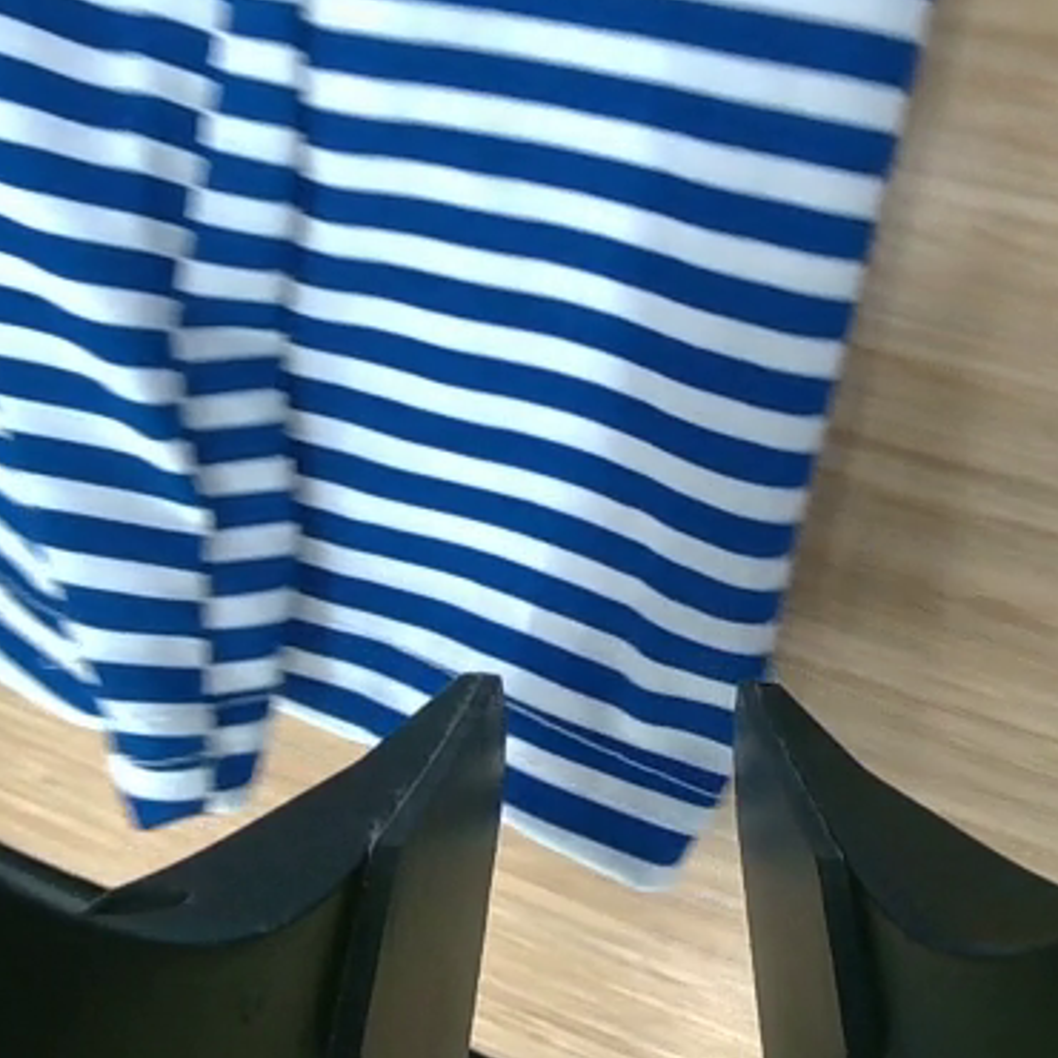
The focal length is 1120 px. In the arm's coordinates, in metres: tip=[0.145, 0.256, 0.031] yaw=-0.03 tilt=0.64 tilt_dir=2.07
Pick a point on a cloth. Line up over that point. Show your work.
Cloth: at (327, 290)
Where the gripper would land: (632, 689)
Gap right in the image ~ -0.046 m
Gap up in the image ~ 0.052 m
Image right, in the arm's axes = (cos(yaw), sin(yaw)) = (cos(-0.03), sin(-0.03)) = (1.000, -0.030)
Image up, in the arm's axes = (-sin(yaw), cos(yaw)) = (0.030, 1.000)
Move = gap right * image right + gap up * image up = -0.046 * (1.000, -0.030) + 0.052 * (0.030, 1.000) = (-0.044, 0.053) m
Target = tip + move = (0.145, 0.256) + (-0.044, 0.053) = (0.101, 0.309) m
Length of the move = sqrt((-0.044)**2 + 0.053**2) = 0.069 m
Lined up to begin with (within 0.02 m)? 0.069 >= 0.02, so no
